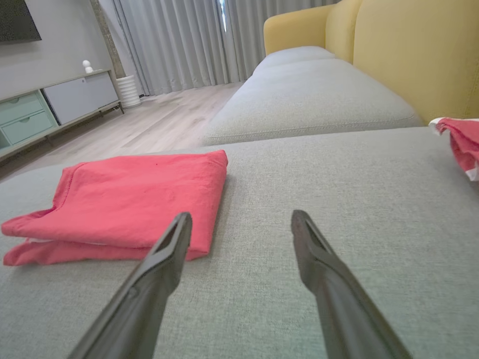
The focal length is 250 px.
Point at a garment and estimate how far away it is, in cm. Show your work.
Location: (127, 199)
Edges: (19, 216), (220, 204)
Apparent size = sqrt((220 - 19)^2 + (216 - 204)^2) = 201 px
True size: about 21.2 cm
Depth = focal length * true size / apparent size = 250 * 21.2 / 201 = 26.4 cm
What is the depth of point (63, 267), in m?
0.24
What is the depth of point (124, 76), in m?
3.16
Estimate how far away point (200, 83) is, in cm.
362.9
